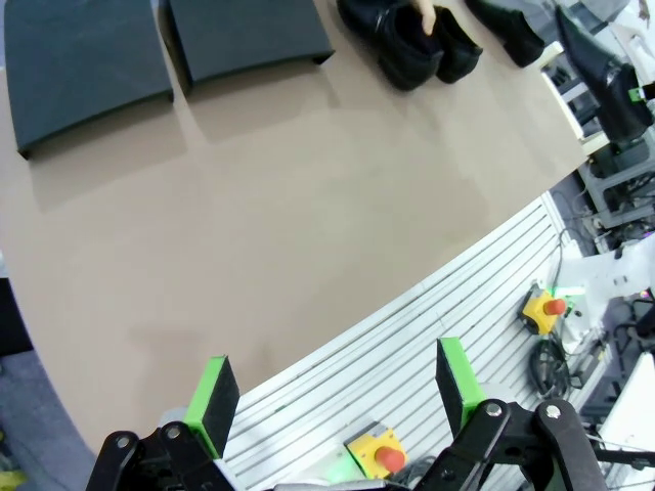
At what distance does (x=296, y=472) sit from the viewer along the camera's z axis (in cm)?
54.6

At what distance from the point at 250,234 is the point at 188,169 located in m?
0.12

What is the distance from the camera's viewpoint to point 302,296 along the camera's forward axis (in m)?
0.47

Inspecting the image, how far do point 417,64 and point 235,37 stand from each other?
11.08 inches

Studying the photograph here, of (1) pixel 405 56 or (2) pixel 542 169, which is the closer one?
(1) pixel 405 56

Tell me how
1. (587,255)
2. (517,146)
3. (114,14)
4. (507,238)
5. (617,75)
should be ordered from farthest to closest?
(587,255), (507,238), (517,146), (617,75), (114,14)

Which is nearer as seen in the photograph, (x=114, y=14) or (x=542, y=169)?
(x=114, y=14)

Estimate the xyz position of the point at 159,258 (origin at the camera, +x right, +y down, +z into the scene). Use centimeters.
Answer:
(-20.4, 0.8, 41.6)

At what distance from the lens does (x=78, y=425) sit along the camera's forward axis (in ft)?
1.11

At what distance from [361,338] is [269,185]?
12.33 inches

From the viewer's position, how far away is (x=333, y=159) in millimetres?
525

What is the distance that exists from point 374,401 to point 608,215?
2351mm

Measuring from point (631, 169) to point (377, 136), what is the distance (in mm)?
2288

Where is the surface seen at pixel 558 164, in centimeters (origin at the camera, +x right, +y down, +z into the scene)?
(53.5, -20.5, 73.7)

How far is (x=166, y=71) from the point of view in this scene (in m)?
0.39

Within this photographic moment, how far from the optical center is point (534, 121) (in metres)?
0.74

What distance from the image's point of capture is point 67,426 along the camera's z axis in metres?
0.94

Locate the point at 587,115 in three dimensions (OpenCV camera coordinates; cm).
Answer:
(176.6, -93.3, 197.9)

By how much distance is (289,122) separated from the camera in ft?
1.68

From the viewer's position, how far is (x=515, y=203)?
0.65 meters

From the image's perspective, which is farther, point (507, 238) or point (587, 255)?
point (587, 255)

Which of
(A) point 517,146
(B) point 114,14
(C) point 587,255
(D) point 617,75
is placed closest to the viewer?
(B) point 114,14

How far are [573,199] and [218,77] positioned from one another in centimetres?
247.7
